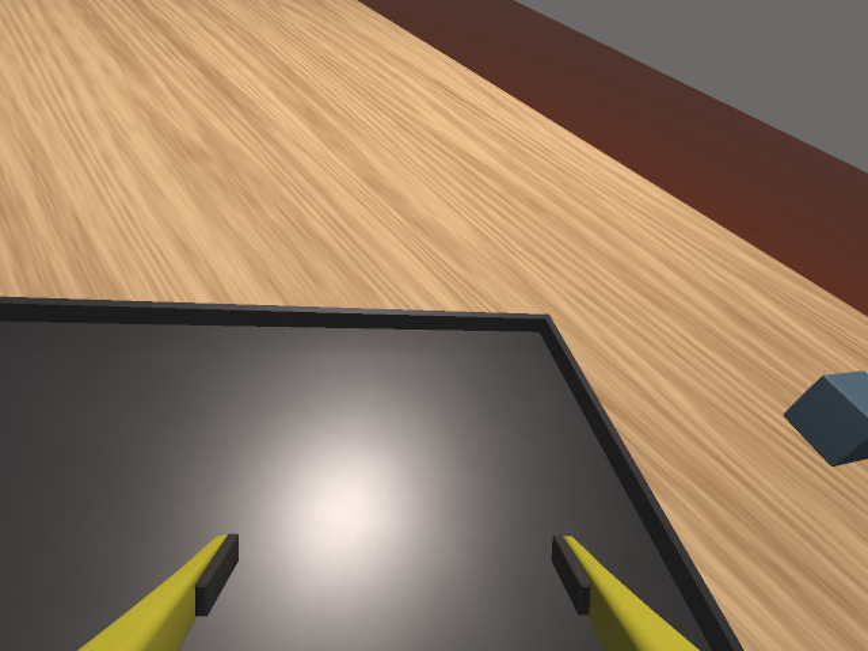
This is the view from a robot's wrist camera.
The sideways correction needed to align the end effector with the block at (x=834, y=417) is 205 mm right.
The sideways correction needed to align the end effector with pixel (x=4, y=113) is 228 mm left.
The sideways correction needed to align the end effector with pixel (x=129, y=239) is 129 mm left.
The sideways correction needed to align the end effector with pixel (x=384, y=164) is 12 mm left.
